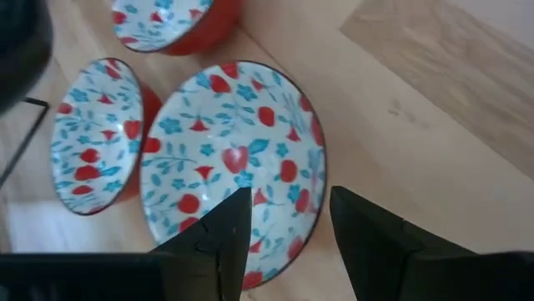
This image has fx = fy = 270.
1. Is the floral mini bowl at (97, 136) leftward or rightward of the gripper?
left
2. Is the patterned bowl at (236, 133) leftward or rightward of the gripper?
left
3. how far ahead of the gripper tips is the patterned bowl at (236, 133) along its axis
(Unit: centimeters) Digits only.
8.0
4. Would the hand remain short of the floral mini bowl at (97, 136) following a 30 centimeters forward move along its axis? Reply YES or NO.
NO.
